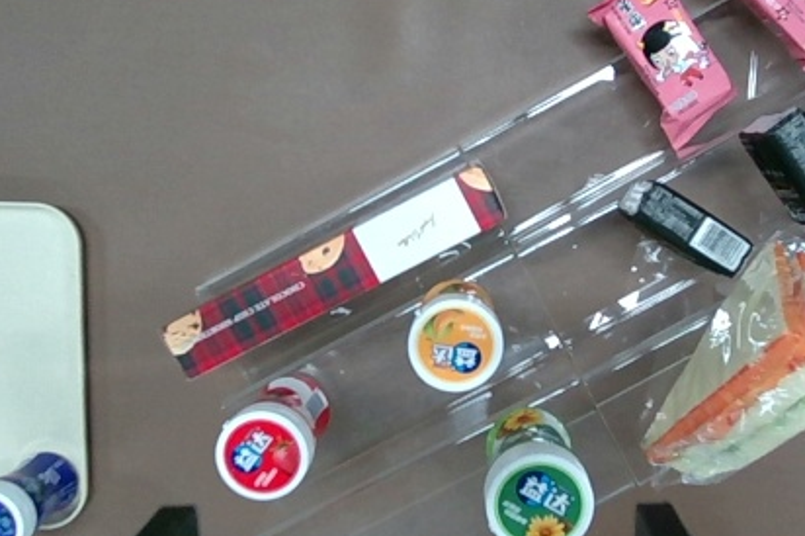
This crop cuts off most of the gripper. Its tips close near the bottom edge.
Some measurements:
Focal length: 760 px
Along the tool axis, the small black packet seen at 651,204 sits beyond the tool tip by 12.0 inches.
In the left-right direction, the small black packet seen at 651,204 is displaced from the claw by 4.6 inches right.
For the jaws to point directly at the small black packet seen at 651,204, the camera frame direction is up.
